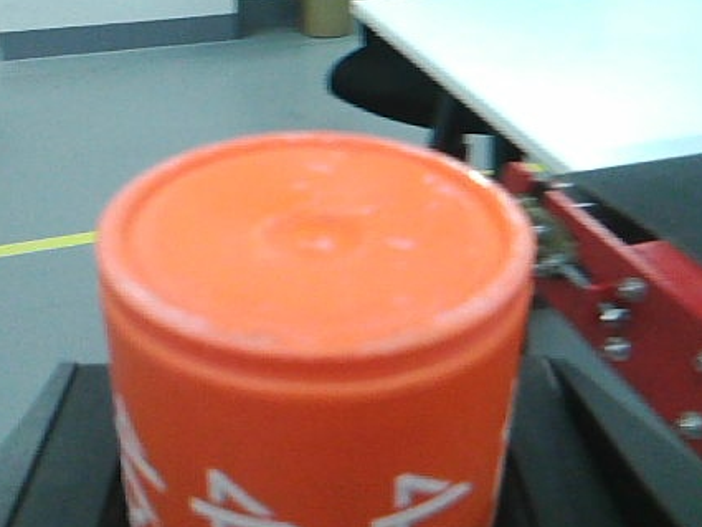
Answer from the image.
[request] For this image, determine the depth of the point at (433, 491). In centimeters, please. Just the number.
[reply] 8.0
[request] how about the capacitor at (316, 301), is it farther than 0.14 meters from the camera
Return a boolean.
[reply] False
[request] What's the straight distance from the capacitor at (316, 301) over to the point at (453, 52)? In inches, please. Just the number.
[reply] 45.0
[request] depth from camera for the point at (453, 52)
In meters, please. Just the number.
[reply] 1.167
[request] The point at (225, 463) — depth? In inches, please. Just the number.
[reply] 3.0
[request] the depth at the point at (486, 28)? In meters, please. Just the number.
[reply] 1.282
